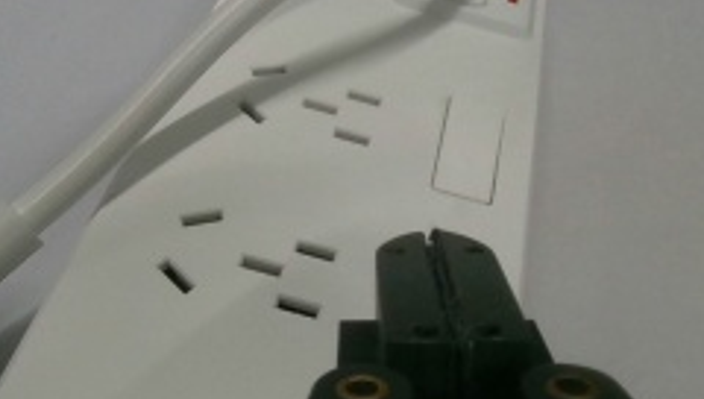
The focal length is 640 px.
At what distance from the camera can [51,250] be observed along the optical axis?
144mm

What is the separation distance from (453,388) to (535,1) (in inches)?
5.47

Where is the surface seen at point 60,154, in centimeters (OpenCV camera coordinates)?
(-7.2, -1.1, 16.0)

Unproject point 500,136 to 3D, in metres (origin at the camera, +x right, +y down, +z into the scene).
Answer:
(0.035, -0.015, 0.151)

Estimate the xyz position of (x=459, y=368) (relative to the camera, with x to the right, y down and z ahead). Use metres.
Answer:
(0.013, 0.021, 0.076)

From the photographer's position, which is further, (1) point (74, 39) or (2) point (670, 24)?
(2) point (670, 24)

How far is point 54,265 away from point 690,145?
18.1cm

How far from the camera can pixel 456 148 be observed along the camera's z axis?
0.15 m

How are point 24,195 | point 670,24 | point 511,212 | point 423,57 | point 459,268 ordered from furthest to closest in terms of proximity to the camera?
point 670,24 → point 423,57 → point 511,212 → point 24,195 → point 459,268

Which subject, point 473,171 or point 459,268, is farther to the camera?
point 473,171

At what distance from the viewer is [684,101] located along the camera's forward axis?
0.21 meters

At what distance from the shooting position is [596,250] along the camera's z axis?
0.544ft

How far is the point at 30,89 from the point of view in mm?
171

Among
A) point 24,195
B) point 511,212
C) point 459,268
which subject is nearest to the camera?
point 459,268

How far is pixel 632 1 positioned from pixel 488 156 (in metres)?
0.13

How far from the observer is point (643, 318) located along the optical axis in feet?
0.51

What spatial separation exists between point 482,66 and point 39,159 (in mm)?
113

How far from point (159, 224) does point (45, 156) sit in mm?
54

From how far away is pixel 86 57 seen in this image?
0.590 ft

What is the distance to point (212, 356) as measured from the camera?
0.360ft

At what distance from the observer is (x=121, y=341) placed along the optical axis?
0.11 meters

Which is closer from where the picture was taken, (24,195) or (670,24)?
(24,195)
